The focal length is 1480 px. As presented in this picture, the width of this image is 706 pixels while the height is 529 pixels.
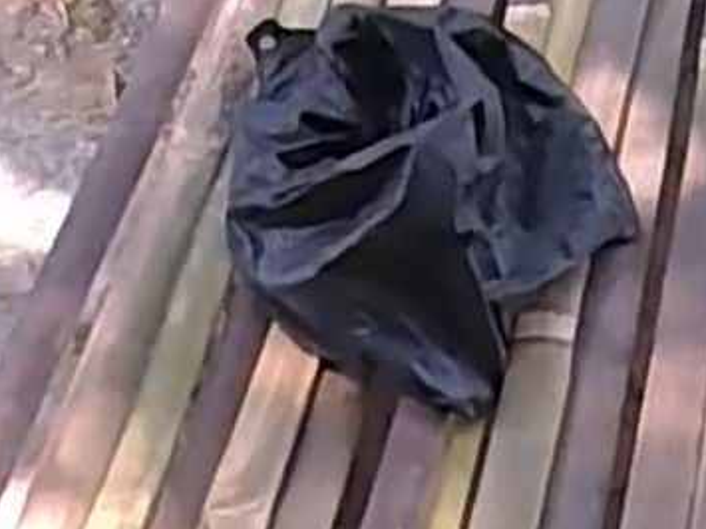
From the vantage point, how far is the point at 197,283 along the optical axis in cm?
71.9

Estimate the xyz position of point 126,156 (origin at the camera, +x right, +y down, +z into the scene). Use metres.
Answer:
(-0.118, -0.057, 0.767)

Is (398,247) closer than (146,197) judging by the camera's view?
Yes

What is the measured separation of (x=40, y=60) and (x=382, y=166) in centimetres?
37.6

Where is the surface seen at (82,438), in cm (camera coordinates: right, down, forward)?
(-12.4, 8.0, 67.3)

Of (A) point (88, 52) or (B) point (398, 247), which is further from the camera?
(A) point (88, 52)

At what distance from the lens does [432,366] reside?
2.134 feet

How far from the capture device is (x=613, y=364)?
0.69 meters

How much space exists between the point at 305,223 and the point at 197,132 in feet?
0.47

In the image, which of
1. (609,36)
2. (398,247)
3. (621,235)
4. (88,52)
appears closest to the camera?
(398,247)

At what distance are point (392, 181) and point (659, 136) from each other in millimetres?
204

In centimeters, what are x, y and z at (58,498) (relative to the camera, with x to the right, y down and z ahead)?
(-13.1, 10.4, 65.4)

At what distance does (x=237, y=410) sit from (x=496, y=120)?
0.17 metres

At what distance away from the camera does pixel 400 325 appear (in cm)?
65.2

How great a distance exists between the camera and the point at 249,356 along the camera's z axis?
2.277 ft

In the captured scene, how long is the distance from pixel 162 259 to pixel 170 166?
0.06 meters

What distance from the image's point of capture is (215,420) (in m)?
0.68

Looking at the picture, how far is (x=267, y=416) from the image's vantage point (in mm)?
674

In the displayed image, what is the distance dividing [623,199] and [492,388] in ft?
0.37

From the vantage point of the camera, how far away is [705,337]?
67.9cm

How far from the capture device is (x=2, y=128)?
89.3 cm

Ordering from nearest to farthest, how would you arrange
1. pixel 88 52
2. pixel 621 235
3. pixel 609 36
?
pixel 621 235, pixel 609 36, pixel 88 52

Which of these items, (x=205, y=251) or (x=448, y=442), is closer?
(x=448, y=442)
